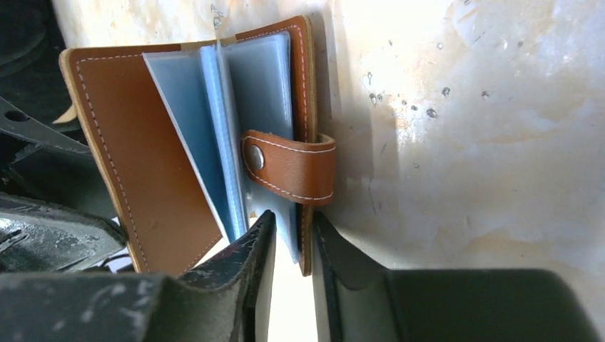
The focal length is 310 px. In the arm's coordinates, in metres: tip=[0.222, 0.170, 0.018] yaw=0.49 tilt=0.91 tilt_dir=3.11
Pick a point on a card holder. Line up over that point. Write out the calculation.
Card holder: at (173, 216)
Where the gripper would land: (294, 215)
Error right in the image ≈ -0.028 m
Error up in the image ≈ 0.006 m
Image right, in the arm's axes = (cos(yaw), sin(yaw)) = (cos(0.49), sin(0.49)) = (0.882, 0.471)
Image up, in the arm's axes = (-sin(yaw), cos(yaw)) = (-0.471, 0.882)
Move = error right × image right + error up × image up = -0.028 × (0.882, 0.471) + 0.006 × (-0.471, 0.882) = (-0.028, -0.008) m
Target = tip + move = (0.222, 0.170) + (-0.028, -0.008) = (0.194, 0.162) m
Distance to move = √((-0.028)² + (-0.008)²) = 0.029 m
Lined up to begin with (within 0.02 m)? 0.029 ≥ 0.02, so no
